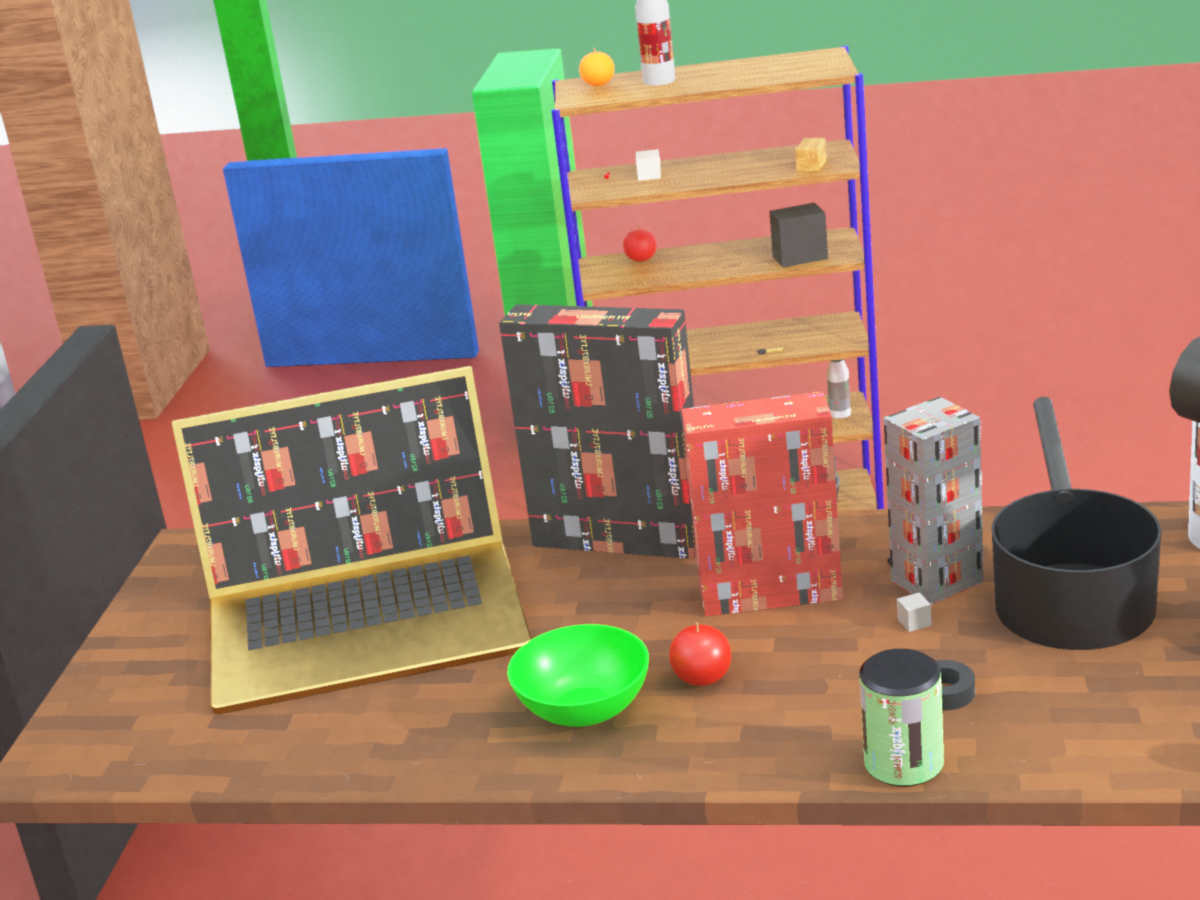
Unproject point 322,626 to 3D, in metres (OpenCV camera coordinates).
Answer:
(-0.310, 0.197, 2.047)

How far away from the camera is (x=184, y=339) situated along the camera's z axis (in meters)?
4.677

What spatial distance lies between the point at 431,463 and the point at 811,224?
1.480 meters

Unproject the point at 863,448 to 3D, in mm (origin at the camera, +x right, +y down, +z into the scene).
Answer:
(549, -3, 3816)

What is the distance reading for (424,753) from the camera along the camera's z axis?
1.834 metres

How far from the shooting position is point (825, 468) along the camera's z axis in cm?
192.2

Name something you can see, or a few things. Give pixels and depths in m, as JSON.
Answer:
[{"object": "bowl", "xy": [579, 673], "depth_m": 1.909}]

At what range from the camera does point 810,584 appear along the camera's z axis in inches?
78.17

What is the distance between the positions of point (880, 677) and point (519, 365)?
0.602m

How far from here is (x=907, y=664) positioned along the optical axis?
1686mm

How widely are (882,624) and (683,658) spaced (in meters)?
0.235

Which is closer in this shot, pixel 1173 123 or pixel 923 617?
pixel 923 617

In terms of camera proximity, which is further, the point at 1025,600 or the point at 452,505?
the point at 452,505

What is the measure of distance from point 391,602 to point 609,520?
0.878ft

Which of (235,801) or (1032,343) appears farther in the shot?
(1032,343)

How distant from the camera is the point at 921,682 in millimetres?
1659

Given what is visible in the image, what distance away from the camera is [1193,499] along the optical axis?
1995mm

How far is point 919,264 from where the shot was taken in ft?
15.810
